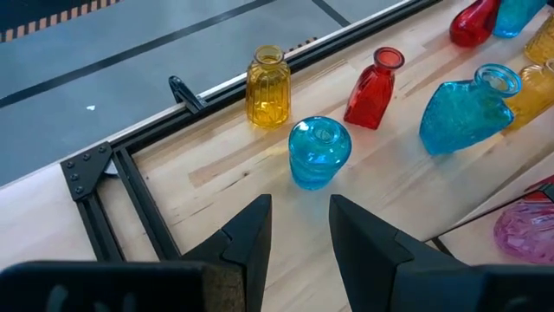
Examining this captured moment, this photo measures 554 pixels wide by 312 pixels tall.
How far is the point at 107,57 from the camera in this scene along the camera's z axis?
5.397 ft

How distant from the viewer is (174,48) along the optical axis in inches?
66.97

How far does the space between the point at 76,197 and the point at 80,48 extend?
180.1 cm

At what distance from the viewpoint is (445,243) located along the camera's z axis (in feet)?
0.96

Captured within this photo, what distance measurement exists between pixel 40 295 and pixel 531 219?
0.34 meters

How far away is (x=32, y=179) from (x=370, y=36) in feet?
1.85

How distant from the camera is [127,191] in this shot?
0.33 metres

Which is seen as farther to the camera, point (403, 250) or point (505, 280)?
point (403, 250)

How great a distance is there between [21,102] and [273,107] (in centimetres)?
176.1

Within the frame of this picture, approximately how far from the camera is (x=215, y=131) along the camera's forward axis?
0.40m

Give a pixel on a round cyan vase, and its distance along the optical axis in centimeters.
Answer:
[319, 152], 29.4 centimeters

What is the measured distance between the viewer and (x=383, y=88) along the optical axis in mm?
359

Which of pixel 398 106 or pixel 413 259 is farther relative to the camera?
pixel 398 106

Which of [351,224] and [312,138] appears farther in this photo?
[312,138]

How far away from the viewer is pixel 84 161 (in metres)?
0.35

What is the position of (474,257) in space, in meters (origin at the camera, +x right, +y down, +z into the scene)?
(0.202, 0.102, 0.285)

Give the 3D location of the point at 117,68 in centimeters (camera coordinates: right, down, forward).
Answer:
(-93.4, -51.6, 160.7)

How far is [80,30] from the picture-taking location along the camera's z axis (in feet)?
5.74
